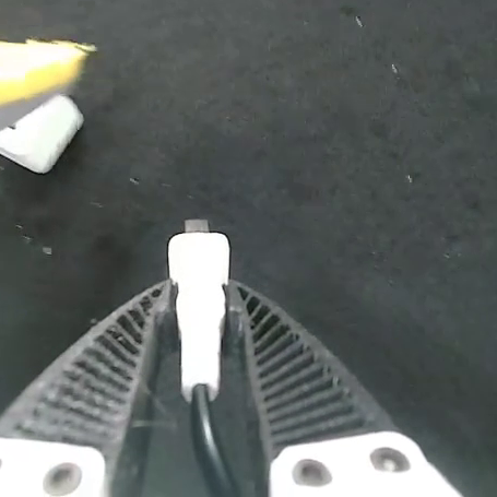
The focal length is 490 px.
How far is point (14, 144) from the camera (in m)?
0.180
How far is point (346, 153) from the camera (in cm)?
18.8
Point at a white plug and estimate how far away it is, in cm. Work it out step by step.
Position in the image: (34, 142)
Opposite edges: (11, 159), (81, 114)
Span in pixels = sqrt((81 - 11)^2 + (159 - 114)^2) = 83 px
Actual span: about 3.2 cm
Depth = focal length * actual span / span in pixels = 490 * 3.2 / 83 = 18.9 cm
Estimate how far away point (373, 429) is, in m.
0.082
